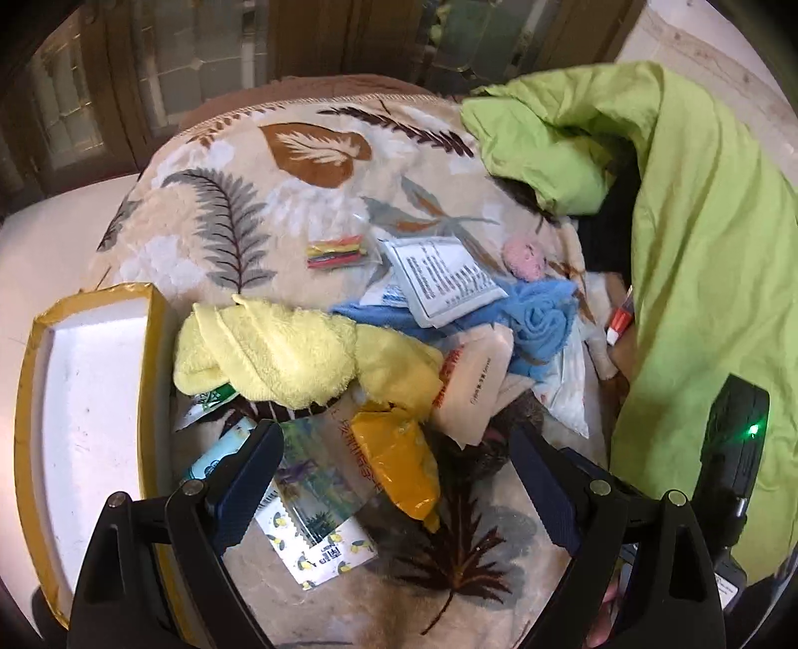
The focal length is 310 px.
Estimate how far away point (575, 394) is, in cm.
20.7
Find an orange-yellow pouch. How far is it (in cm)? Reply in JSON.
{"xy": [399, 464], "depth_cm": 15.2}
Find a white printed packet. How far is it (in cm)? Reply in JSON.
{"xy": [440, 280], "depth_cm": 20.1}
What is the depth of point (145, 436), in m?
0.12
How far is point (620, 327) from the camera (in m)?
0.27
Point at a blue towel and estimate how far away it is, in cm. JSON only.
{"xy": [538, 314], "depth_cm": 18.0}
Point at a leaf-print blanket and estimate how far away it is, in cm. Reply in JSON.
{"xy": [208, 219], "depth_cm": 23.4}
